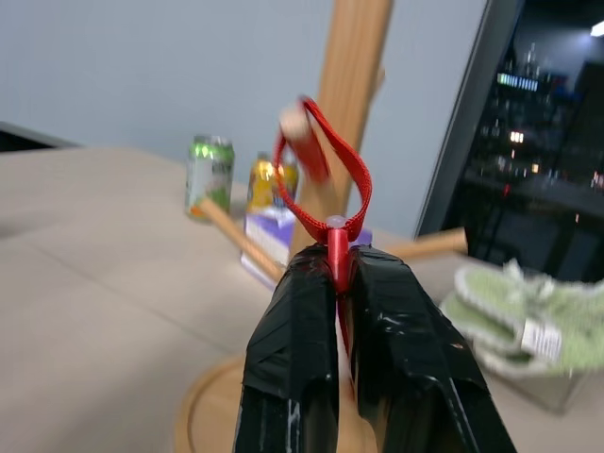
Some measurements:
In this image, the spot at pixel <310, 170> is behind the spot at pixel <327, 129> by roughly 1.2 in.
Seen from the camera, the slanting peg at <293, 123> lies at a depth of 4.8 in.
Comparing how far the spot at pixel <227, 275> and the spot at pixel <475, 60> are from the camera, the farther is the spot at pixel <475, 60>.
The distance from the camera to the spot at pixel <527, 375> comes out to 10.2 in.
Measured from the camera, the spot at pixel <196, 276> is 14.9 in away.
From the lens, the spot at pixel <67, 243> is about 15.6 in away.
As the crow flies, the spot at pixel <67, 243> to the slanting peg at <293, 123> is 14.6 in.
